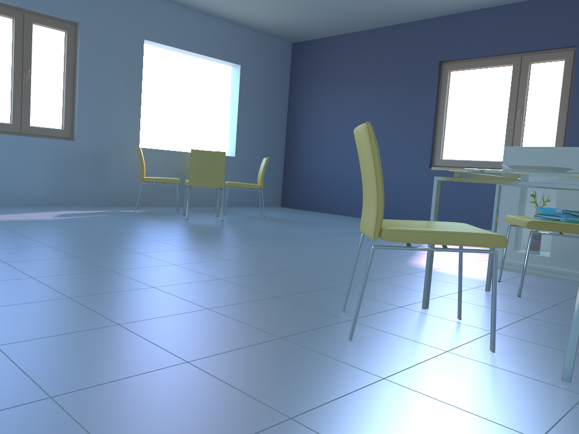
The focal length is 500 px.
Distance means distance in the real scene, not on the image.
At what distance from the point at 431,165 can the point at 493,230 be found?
12.2ft

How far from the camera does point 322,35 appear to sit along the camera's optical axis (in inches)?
278

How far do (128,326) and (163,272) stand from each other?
0.86 metres

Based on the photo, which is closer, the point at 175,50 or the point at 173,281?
the point at 173,281

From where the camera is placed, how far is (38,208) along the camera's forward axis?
5003mm

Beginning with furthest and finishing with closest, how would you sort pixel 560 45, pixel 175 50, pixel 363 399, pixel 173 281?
pixel 175 50, pixel 560 45, pixel 173 281, pixel 363 399

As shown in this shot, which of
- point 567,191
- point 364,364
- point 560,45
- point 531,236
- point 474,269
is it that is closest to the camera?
point 364,364

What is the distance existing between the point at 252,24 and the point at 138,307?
227 inches

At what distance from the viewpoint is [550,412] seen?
47.1 inches

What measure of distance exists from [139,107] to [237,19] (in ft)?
5.98

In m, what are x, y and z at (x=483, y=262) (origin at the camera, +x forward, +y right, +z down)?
(3.53, 1.36, 0.32)

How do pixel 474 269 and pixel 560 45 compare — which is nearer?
pixel 474 269

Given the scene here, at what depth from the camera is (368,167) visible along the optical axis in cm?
161

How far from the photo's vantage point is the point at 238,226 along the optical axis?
471 cm

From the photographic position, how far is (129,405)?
3.54 feet

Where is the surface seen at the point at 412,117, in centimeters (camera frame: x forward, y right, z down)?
(619, 152, -123)

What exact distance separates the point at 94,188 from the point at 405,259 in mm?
3796

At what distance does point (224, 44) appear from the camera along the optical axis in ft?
22.1

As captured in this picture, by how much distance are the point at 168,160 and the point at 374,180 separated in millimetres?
5098

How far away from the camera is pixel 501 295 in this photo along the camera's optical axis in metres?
2.46

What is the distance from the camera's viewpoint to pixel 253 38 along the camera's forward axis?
706 cm

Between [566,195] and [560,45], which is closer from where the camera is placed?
[566,195]

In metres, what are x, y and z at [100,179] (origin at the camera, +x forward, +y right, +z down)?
(5.71, -2.15, -0.43)
